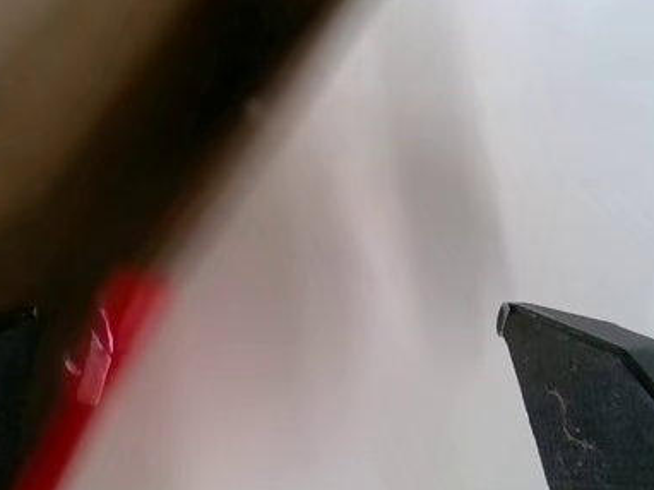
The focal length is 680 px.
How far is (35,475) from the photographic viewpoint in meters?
0.076

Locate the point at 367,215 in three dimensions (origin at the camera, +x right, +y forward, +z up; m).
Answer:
(0.007, 0.121, 0.005)

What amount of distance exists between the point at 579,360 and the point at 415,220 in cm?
4.4

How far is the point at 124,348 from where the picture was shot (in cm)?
8.0

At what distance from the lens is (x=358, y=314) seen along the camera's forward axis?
0.117m

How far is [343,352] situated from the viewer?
0.375 ft

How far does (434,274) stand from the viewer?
4.73 inches

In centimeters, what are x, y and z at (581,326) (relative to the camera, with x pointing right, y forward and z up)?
(3.1, 8.8, -1.0)

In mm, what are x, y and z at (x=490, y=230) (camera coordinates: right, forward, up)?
(28, 123, 3)

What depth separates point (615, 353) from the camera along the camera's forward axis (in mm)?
78

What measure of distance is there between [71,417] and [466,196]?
3.04 inches

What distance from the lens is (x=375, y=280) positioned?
0.390ft

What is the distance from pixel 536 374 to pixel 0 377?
0.070 meters

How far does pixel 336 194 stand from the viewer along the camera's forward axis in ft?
0.398

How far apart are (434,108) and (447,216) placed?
0.019m

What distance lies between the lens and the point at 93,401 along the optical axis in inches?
3.14
